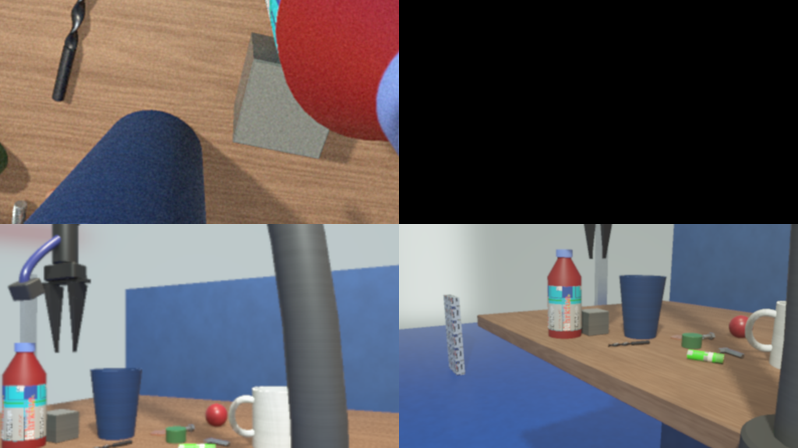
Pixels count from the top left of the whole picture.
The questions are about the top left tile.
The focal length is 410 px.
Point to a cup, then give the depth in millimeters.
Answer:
(117, 200), 156 millimeters

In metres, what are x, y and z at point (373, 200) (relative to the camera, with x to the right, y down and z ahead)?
(0.114, 0.058, 0.263)

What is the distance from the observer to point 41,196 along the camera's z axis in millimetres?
285

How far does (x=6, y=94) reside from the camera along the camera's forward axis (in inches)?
9.91

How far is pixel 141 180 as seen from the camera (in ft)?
0.57

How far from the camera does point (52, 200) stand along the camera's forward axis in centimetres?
16.6

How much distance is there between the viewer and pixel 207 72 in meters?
0.23

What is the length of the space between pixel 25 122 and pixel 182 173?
0.387ft

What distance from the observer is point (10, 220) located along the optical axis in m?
0.30

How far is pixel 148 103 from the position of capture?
9.67 inches

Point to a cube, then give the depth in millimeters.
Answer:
[273,106], 191 millimeters

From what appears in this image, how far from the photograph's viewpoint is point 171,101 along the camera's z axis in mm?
244

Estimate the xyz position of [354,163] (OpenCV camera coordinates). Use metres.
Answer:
(0.097, 0.032, 0.251)
